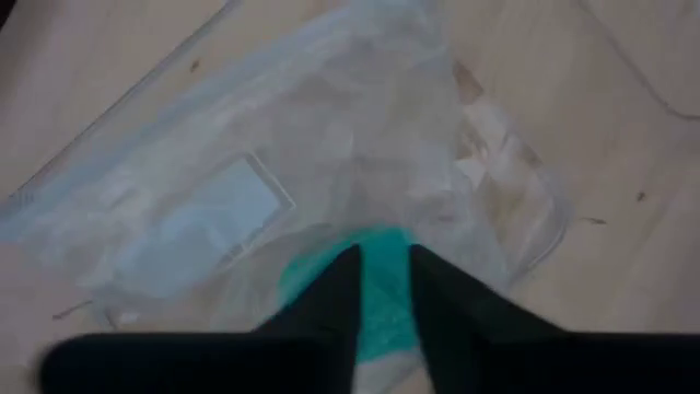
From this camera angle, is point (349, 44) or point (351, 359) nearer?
point (351, 359)

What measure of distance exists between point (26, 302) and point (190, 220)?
9.3cm

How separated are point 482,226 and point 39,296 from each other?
228 millimetres

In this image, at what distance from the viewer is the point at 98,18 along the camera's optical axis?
0.171m

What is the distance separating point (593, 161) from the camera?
183 millimetres

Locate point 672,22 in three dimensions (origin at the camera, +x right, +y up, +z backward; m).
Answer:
(0.164, 0.091, -0.180)

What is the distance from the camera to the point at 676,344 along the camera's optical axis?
0.114 feet

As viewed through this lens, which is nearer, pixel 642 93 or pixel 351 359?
pixel 351 359

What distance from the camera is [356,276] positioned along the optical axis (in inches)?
3.31

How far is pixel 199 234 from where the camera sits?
0.176 m

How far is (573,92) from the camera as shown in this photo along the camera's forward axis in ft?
0.593

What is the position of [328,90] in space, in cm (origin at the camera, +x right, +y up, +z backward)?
(-1.2, 5.4, -17.6)

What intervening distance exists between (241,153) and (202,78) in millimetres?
42

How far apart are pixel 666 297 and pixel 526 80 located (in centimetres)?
13.9

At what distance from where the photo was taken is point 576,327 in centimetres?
18.8

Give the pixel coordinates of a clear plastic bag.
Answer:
(273, 142)

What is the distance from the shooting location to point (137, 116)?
0.174m

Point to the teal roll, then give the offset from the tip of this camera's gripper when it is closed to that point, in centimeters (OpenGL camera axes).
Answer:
(382,296), offset (0.1, -1.7, -2.2)
